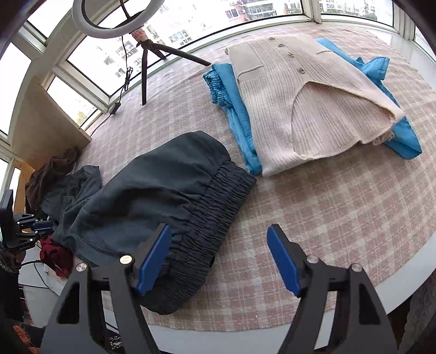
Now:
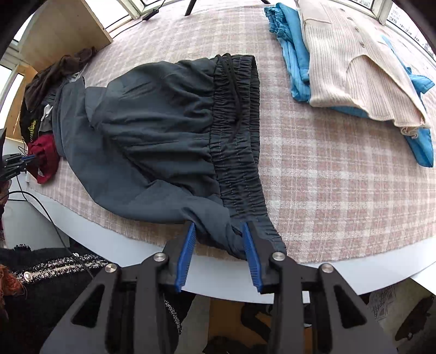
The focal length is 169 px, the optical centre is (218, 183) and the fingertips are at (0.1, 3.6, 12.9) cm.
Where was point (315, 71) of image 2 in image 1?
[257, 140]
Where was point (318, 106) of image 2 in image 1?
[272, 174]
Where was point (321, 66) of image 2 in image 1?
[262, 130]
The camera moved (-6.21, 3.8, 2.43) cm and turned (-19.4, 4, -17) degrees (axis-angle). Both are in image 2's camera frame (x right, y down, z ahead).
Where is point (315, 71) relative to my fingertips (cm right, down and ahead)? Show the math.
Same point in image 1: (257, 140)
Lens distortion: too large to triangulate
Estimated depth ≈ 14.9 cm
Right of the camera ≈ 11.9 cm
Down from the camera ≈ -13.8 cm
From the fingertips = (right, down, depth) - fingertips = (11.9, -13.8, 14.9) - (0.1, 3.6, 12.9) = (11.8, -17.4, 2.0) cm
Between the fingers? no
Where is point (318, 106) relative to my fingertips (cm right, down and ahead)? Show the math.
Same point in image 1: (272, 174)
Lens distortion: too large to triangulate
Estimated depth ≈ 16.5 cm
Right of the camera ≈ 12.2 cm
Down from the camera ≈ -9.4 cm
From the fingertips = (right, down, depth) - fingertips = (12.2, -9.4, 16.5) - (0.1, 3.6, 12.9) = (12.1, -13.0, 3.6) cm
Between the fingers? no
